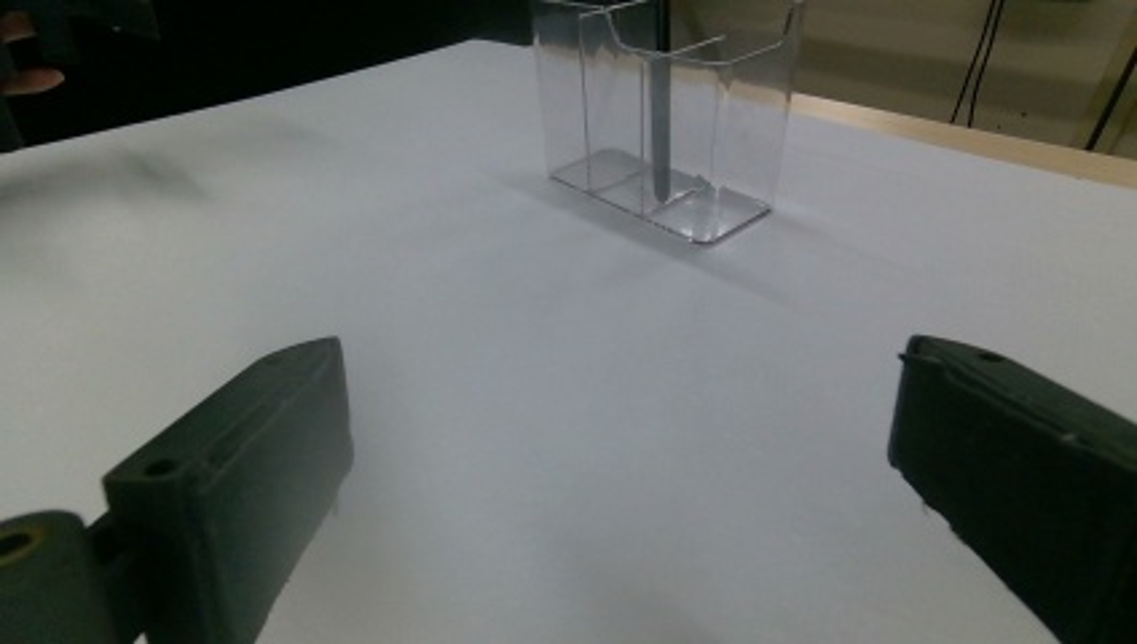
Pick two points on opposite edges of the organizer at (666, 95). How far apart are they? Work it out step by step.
True size ~ 12.9 cm
Edge pixels: (545, 122), (784, 122)
Size in the image = 784 - 545 = 239 px
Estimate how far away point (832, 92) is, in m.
1.450
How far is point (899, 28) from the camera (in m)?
1.275
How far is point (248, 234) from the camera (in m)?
0.329
